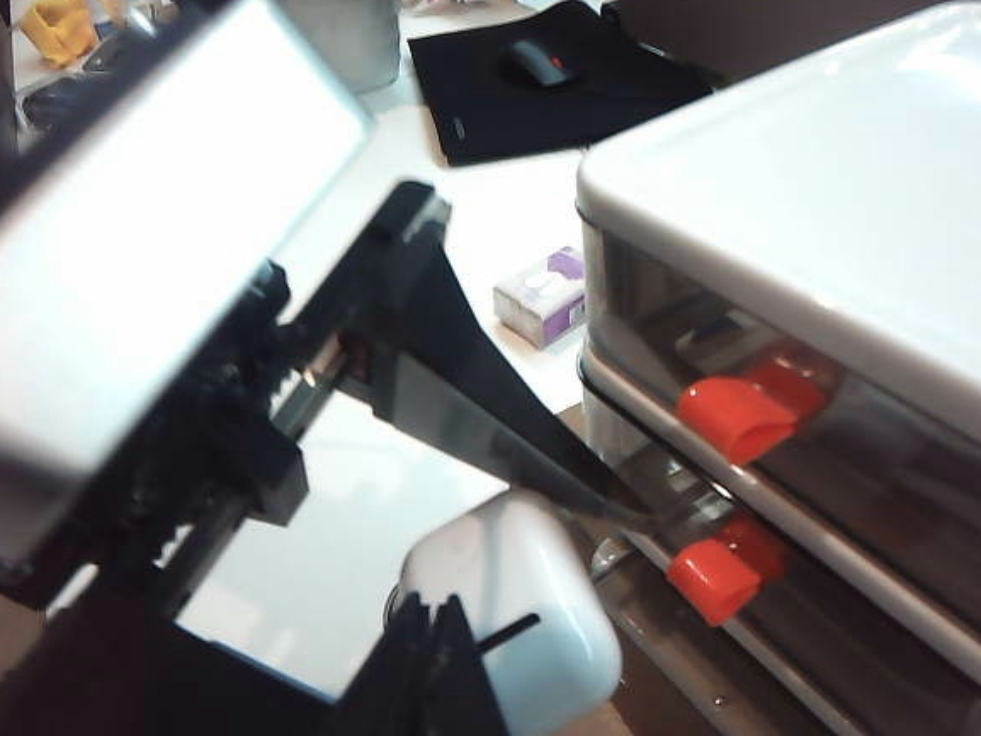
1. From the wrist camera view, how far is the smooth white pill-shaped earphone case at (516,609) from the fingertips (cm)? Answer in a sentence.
The Euclidean distance from the gripper fingertips to the smooth white pill-shaped earphone case at (516,609) is 6.5 centimetres.
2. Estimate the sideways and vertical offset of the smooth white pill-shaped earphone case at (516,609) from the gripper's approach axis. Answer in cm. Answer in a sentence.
In the gripper's own frame, pointing the fingers straight at the smooth white pill-shaped earphone case at (516,609) calls for a shift of 1.0 centimetres right and 4.9 centimetres down.
